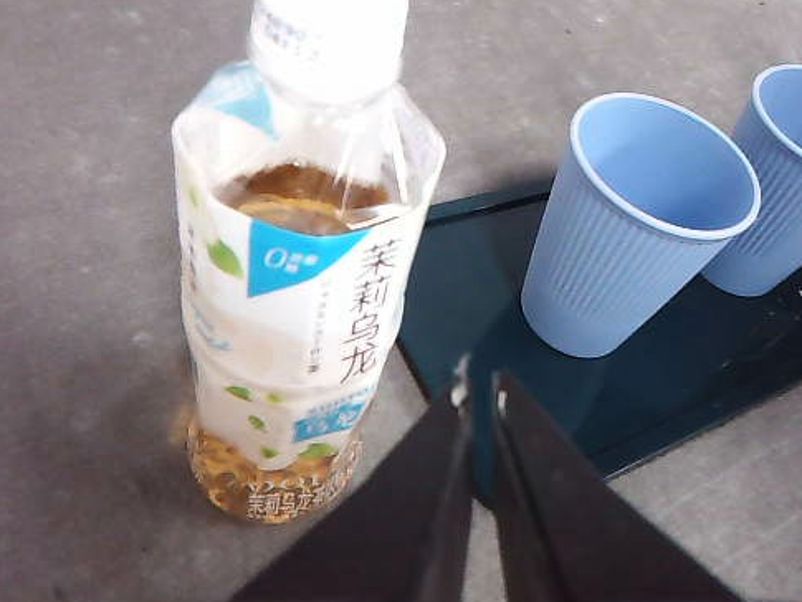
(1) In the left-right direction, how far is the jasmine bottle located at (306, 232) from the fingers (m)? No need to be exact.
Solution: left by 0.04 m
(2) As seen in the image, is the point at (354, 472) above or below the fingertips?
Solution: below
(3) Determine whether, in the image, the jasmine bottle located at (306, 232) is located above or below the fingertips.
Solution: above
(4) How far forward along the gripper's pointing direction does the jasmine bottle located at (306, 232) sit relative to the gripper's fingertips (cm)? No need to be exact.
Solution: approximately 4 cm
